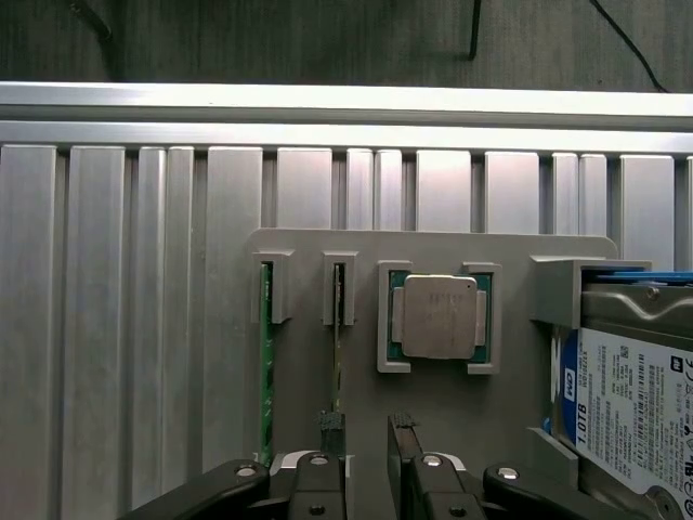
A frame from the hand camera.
How far do you reckon the spot at (299, 95) is from the spot at (293, 195)? [cm] Tell me briefly.
About 5.8 cm.
What's the depth to the spot at (293, 195)? [cm] Answer in a sentence.
Its depth is about 24.4 cm.
Could you estimate how far the spot at (459, 44) is from the camera? [cm] Answer in a sentence.
I'd say 111.9 cm.
What's the straight distance from the spot at (499, 366) over to the spot at (611, 449)? [cm] Answer in a sentence.
I get 6.1 cm.
Could you estimate how far the spot at (298, 352) is from the camera? [cm] Answer in a sentence.
It's about 23.5 cm away.
